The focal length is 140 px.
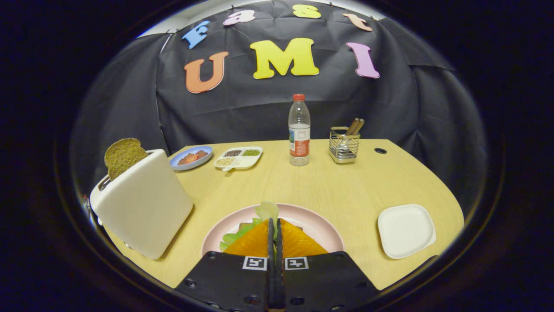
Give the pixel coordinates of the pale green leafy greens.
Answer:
(267,211)

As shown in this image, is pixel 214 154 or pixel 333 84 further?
pixel 333 84

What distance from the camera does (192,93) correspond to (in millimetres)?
646

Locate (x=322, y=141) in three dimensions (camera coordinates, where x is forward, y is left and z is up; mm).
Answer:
(640, -198, 95)

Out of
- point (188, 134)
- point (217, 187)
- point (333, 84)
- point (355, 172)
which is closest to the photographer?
point (217, 187)

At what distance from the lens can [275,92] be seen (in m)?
0.669

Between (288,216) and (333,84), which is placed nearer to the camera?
(288,216)

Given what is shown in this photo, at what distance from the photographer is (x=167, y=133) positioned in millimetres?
732

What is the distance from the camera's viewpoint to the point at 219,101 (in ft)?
2.256

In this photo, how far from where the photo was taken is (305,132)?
384 millimetres

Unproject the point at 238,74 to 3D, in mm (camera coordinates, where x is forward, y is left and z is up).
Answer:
(621, 242, 544)

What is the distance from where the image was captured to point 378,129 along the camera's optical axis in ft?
2.336

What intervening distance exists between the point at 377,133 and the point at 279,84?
68.4 cm

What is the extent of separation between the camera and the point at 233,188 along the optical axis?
338 mm

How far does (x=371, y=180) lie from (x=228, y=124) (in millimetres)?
761

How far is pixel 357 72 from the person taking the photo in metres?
0.553

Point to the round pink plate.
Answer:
[318,225]

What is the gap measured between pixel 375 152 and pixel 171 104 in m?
1.227

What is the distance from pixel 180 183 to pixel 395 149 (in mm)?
818
